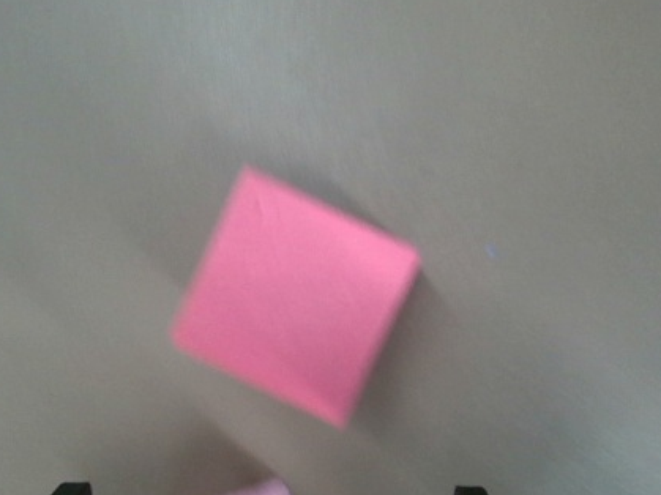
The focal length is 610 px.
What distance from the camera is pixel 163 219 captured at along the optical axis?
0.809 ft

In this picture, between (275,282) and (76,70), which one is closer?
(275,282)

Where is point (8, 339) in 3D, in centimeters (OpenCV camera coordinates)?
(-13.6, 3.9, 25.1)

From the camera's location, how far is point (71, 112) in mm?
247

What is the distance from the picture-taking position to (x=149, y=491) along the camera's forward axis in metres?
0.250

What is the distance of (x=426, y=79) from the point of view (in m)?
0.240

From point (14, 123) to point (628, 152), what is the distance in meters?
0.243

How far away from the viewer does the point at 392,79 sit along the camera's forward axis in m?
0.241

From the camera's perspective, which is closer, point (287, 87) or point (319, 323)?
point (319, 323)

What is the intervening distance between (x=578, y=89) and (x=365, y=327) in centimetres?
12.9

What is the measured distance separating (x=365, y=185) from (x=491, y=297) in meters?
0.066

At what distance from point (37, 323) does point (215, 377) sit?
0.258 feet

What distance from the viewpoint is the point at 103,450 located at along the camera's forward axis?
9.85 inches

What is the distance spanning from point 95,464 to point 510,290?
0.186 m

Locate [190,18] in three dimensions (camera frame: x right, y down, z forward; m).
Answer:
(-0.055, -0.090, 0.244)

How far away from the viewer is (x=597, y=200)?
239 millimetres

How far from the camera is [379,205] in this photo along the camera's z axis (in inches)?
9.55

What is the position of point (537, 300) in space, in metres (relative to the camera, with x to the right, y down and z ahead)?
(0.081, 0.021, 0.241)

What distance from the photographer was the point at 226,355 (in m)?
0.189

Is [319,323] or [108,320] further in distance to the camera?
[108,320]

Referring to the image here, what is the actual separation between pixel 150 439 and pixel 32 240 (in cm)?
9.6
